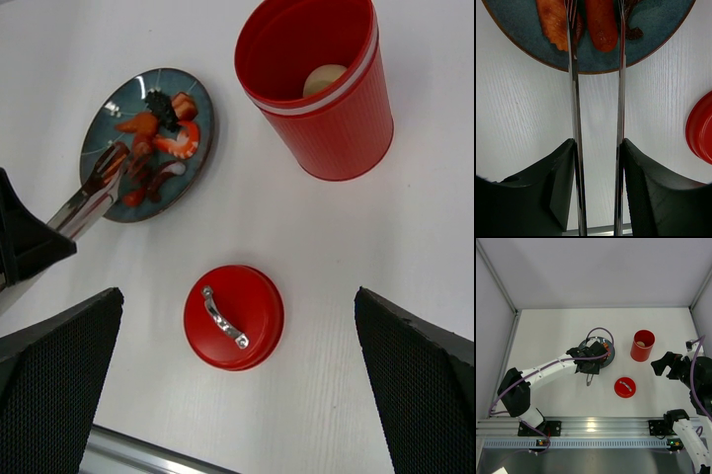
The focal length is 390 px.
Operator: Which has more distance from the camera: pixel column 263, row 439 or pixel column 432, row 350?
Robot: pixel column 263, row 439
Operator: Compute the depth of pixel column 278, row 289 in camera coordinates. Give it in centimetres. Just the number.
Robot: 39.8
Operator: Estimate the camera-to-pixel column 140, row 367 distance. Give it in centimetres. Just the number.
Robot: 44.9
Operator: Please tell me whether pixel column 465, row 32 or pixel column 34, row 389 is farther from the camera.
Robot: pixel column 465, row 32
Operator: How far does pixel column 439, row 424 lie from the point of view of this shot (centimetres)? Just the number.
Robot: 8.5
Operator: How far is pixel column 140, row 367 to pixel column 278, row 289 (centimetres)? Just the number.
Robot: 18.8
